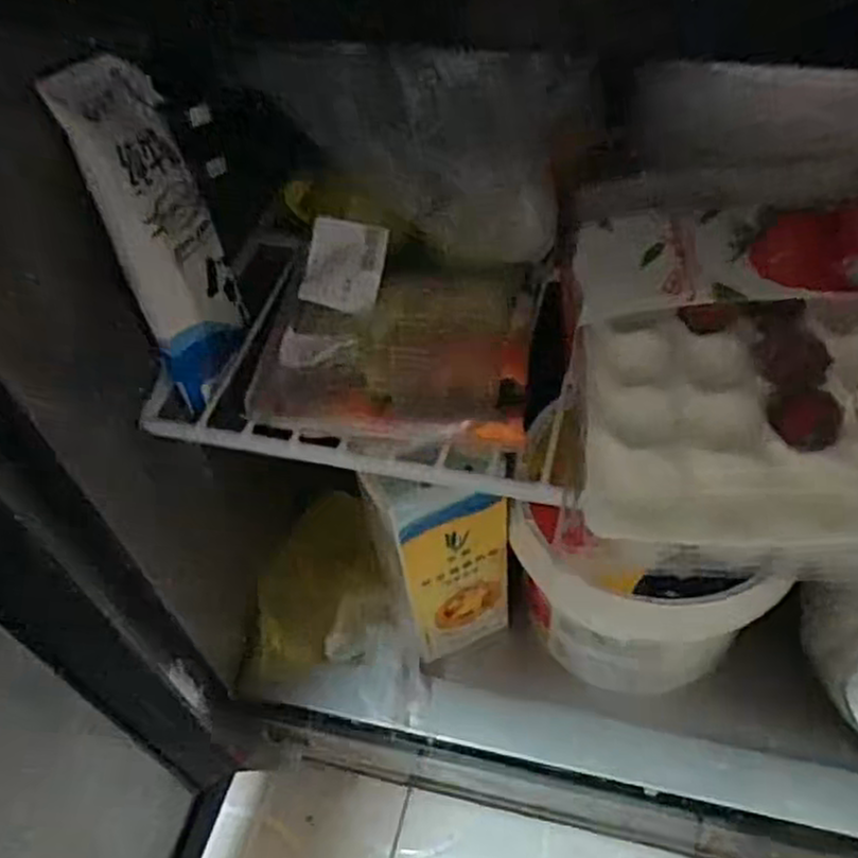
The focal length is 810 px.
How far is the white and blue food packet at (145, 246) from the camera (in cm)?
38.5
